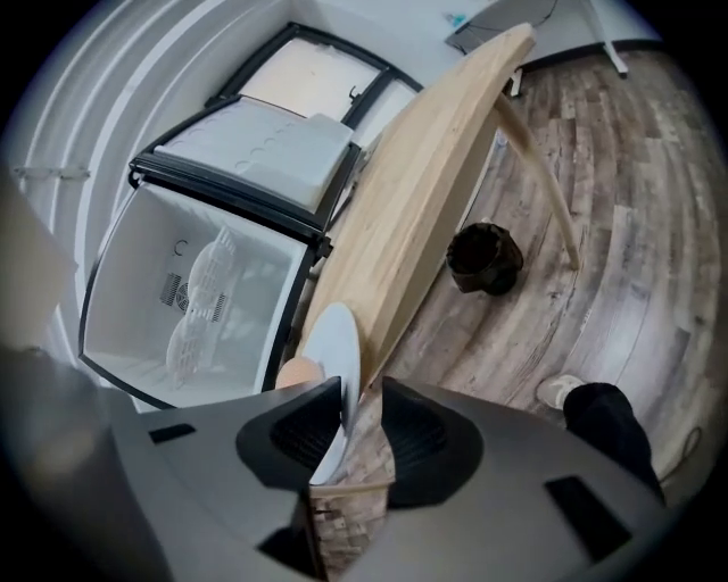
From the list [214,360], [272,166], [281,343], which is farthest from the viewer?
[214,360]

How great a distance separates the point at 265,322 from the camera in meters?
0.460

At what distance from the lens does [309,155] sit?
12.59 inches

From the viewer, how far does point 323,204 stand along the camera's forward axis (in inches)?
12.17

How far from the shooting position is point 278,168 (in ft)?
0.754

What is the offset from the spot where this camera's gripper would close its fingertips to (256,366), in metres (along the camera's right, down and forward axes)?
(-0.304, 0.157, 0.326)

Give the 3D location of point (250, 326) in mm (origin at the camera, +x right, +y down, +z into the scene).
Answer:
(-323, 93, 439)

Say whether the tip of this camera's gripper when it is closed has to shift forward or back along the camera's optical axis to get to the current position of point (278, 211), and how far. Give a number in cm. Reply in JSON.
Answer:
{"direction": "forward", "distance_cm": 16.2}

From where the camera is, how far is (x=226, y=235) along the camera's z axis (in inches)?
11.80

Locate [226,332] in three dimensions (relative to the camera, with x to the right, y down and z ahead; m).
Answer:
(-0.386, 0.108, 0.406)

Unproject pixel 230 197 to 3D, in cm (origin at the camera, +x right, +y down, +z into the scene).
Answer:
(-22.9, -16.8, 23.0)

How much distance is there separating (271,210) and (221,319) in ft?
1.157

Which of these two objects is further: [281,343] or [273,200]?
[281,343]

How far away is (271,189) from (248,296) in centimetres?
31.6

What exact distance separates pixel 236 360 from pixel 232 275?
24.5cm

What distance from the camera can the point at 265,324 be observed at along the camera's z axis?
1.506 ft

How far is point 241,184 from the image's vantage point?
9.09 inches

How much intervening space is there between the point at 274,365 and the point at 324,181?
352 mm

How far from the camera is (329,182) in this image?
1.025 feet

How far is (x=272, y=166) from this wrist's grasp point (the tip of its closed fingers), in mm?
323

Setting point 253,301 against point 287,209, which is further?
point 253,301

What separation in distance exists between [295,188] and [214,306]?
36.4 centimetres

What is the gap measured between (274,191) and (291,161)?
0.357ft

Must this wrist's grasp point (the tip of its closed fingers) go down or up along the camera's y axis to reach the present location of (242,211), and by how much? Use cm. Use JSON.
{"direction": "up", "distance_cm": 21.0}

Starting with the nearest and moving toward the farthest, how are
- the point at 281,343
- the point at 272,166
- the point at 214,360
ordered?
1. the point at 272,166
2. the point at 281,343
3. the point at 214,360

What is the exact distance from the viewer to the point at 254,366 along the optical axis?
430 mm
